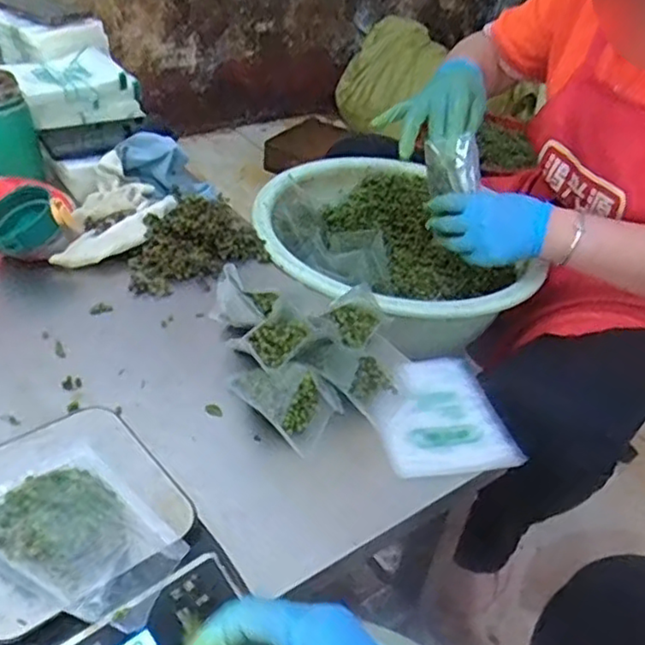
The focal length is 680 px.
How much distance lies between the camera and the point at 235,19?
6.496ft

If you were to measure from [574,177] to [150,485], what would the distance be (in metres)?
0.656

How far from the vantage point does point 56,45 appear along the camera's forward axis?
0.963 meters

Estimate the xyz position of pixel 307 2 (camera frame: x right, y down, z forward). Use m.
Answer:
(-0.046, -0.981, 2.071)

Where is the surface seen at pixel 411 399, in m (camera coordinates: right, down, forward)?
(0.083, 0.072, 0.632)

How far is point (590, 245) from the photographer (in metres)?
0.744

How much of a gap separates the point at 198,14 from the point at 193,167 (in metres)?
0.451

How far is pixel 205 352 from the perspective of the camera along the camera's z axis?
67.2 cm

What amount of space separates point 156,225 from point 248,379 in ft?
0.856

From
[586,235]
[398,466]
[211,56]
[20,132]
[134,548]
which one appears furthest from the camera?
[211,56]

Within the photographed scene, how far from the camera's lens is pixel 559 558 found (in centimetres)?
104.4

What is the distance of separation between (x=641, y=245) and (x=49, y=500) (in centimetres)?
63.8

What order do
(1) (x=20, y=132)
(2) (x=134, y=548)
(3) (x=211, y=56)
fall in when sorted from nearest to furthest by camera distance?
(2) (x=134, y=548) → (1) (x=20, y=132) → (3) (x=211, y=56)

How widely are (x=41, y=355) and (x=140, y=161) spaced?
29.7 centimetres

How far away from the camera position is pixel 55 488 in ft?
1.409

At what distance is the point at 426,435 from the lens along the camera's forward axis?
0.602 meters

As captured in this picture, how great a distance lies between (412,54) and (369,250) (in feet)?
5.468

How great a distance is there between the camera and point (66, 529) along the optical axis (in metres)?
0.402

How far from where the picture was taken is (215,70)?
2.036 meters

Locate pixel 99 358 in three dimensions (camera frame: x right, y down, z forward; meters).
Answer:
(-0.214, 0.035, 0.650)

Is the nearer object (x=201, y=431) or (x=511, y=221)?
(x=201, y=431)

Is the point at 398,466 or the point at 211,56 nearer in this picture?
the point at 398,466
